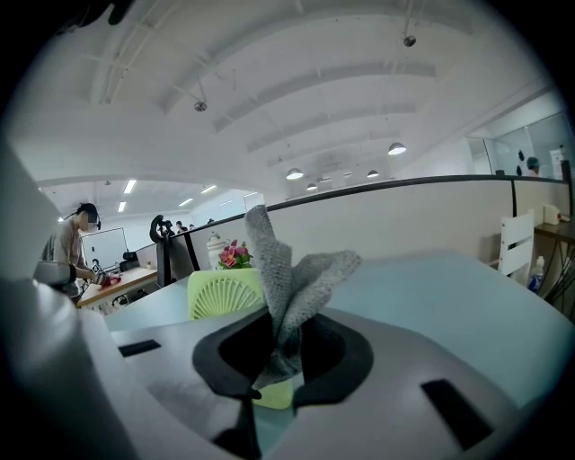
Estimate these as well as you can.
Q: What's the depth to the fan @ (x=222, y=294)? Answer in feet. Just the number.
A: 0.4
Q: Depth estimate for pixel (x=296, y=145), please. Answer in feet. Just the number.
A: 13.2
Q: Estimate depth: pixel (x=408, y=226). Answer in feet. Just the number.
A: 1.2
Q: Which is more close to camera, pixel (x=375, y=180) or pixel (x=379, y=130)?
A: pixel (x=379, y=130)
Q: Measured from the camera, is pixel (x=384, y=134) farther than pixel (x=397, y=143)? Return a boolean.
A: True
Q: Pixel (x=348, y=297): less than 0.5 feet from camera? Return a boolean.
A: False
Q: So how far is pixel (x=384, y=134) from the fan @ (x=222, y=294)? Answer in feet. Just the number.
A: 19.5
